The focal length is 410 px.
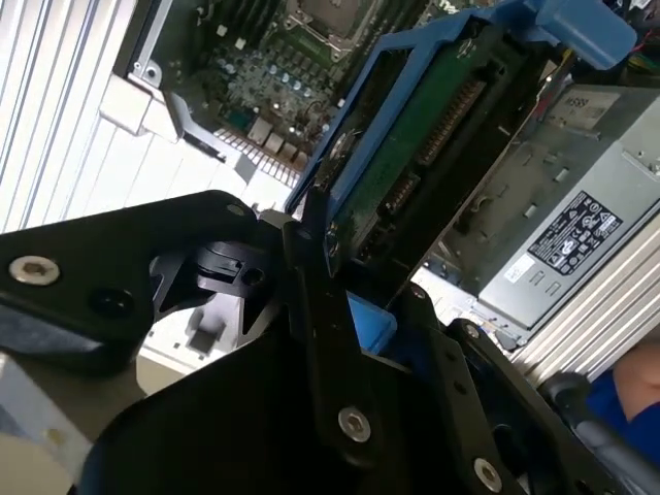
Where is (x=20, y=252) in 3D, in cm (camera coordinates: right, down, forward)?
(-5.3, 0.1, 6.9)

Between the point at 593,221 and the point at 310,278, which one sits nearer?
the point at 310,278

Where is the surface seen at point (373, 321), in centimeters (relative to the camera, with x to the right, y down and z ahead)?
(1.3, 2.2, 11.8)

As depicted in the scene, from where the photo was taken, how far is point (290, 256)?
10.6cm

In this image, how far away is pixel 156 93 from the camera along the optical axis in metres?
0.299

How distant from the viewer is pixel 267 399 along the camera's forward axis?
73 millimetres

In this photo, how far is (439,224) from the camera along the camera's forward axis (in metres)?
0.118

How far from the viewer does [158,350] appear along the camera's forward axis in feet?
2.001

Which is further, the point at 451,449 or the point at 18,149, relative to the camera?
the point at 18,149

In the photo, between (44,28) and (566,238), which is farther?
(44,28)

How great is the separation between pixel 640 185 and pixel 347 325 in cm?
35.2

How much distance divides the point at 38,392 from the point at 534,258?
369 mm

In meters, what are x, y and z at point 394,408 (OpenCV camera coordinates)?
(0.014, 0.033, 0.083)

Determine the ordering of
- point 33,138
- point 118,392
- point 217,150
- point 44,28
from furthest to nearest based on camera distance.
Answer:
point 33,138 → point 44,28 → point 217,150 → point 118,392

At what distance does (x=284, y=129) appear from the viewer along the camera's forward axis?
0.451 metres

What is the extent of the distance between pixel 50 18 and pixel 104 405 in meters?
0.527

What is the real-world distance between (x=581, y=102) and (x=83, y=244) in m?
0.437

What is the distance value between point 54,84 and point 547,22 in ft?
1.736

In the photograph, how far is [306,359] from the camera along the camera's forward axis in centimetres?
7.7

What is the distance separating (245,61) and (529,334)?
0.394m

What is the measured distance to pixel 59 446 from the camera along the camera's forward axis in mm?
60

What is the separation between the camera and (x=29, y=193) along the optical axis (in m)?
0.511

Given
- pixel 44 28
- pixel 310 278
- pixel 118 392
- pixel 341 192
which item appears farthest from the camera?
pixel 44 28
